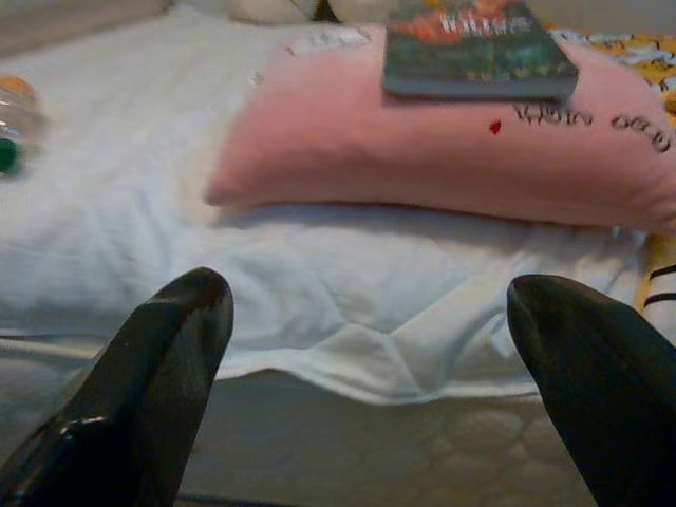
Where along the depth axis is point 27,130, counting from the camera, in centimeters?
roughly 48.2 centimeters
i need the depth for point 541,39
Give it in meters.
roughly 0.355 meters
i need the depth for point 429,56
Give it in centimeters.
roughly 35.0 centimeters
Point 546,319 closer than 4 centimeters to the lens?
no
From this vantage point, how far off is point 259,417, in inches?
roughly 14.1 inches
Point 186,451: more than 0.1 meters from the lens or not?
no
